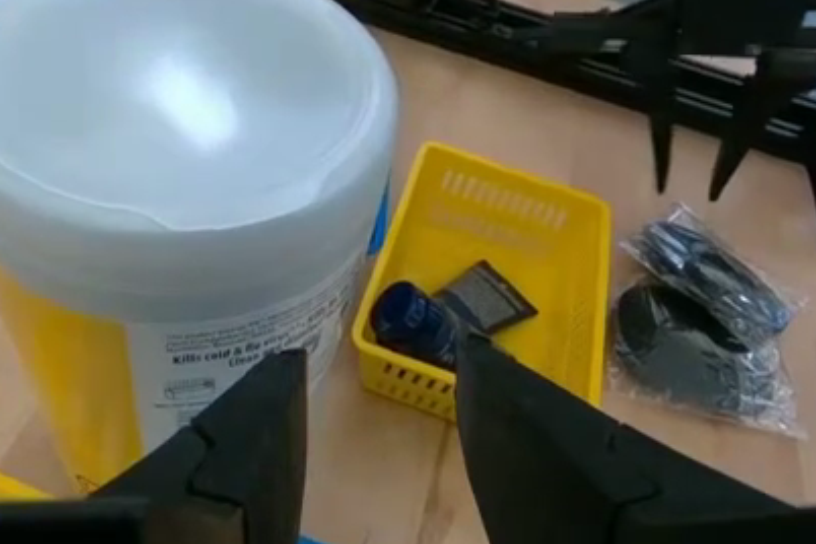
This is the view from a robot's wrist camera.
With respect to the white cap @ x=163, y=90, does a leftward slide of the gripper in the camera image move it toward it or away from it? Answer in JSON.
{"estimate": "toward it"}
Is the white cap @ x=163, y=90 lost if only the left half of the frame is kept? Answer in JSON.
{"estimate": "no"}
